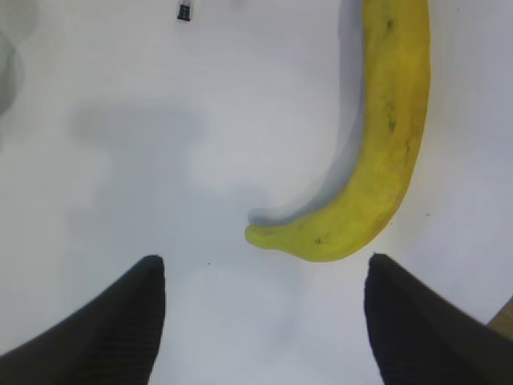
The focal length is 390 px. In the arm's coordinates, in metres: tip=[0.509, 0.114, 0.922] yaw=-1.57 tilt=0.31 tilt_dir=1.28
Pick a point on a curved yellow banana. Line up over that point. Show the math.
Curved yellow banana: at (377, 151)
Spot straight below the gripper: (329, 172)
Gap right in the image ≈ 0.029 m
Gap up in the image ≈ 0.024 m
Image right, in the arm's axes = (cos(yaw), sin(yaw)) = (cos(-1.57), sin(-1.57)) = (0.001, -1.000)
Image up, in the arm's axes = (-sin(yaw), cos(yaw)) = (1.000, 0.001)
Move = gap right × image right + gap up × image up = 0.029 × (0.001, -1.000) + 0.024 × (1.000, 0.001) = (0.024, -0.029) m
Target = tip + move = (0.509, 0.114) + (0.024, -0.029) = (0.533, 0.085) m
Distance to move = √(0.024² + (-0.029)²) = 0.038 m
Lined up to begin with (within 0.02 m)? 0.038 ≥ 0.02, so no
